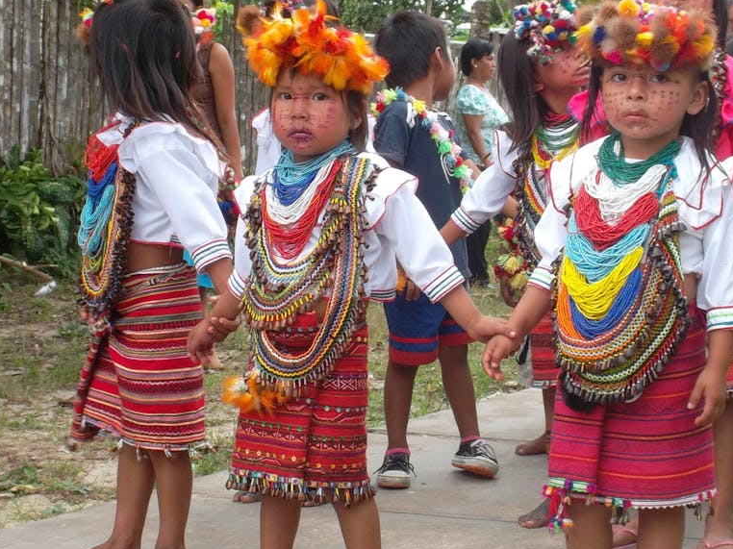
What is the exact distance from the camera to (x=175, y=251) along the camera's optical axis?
14.0ft

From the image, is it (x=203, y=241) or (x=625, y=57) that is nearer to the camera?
(x=625, y=57)

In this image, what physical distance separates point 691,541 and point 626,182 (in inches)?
63.2

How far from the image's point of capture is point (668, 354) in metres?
3.31

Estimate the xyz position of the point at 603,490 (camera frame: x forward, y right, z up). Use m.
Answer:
(3.35, 0.59, -0.54)

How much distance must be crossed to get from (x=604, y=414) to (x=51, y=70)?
24.5 feet

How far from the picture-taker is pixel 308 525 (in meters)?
4.82

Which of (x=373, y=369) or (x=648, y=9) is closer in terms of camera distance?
(x=648, y=9)

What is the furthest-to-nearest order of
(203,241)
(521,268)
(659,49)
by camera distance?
(521,268), (203,241), (659,49)

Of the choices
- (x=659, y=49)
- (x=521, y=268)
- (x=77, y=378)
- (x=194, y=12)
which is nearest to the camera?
(x=659, y=49)

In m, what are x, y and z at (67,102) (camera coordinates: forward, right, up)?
(10.18, -2.23, 1.29)

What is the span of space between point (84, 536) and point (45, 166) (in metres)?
5.64

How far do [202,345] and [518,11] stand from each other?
193 cm

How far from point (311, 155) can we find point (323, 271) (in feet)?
1.12

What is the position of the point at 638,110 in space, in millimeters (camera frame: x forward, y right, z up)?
(3391, 684, 414)

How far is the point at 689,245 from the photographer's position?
11.1ft

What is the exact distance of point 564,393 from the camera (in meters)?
3.43

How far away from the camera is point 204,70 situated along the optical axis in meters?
6.33

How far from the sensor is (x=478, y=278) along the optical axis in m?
11.4

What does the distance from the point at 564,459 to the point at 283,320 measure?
83cm

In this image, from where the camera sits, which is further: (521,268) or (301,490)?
(521,268)

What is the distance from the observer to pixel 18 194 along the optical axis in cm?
938

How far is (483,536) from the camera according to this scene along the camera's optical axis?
15.2 ft
